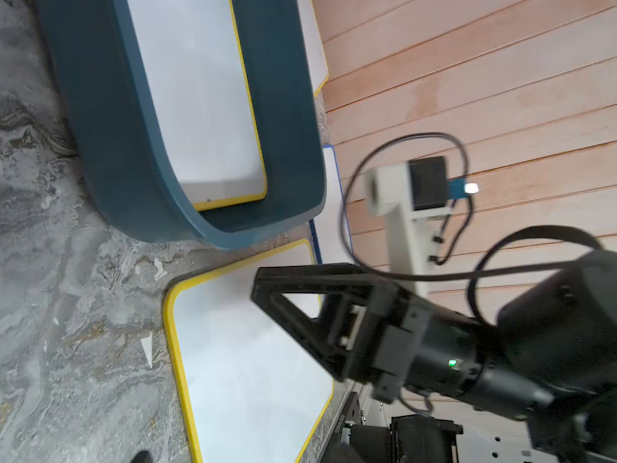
How far off is pixel 25,338 from whoever took this picture?
A. 2.6 inches B. 5.1 inches
B
Can you tell me whether pixel 306,230 or pixel 429,178 is closer to the camera?
A. pixel 306,230 B. pixel 429,178
B
So which is further, pixel 585,150 or pixel 260,135?
A. pixel 260,135 B. pixel 585,150
B
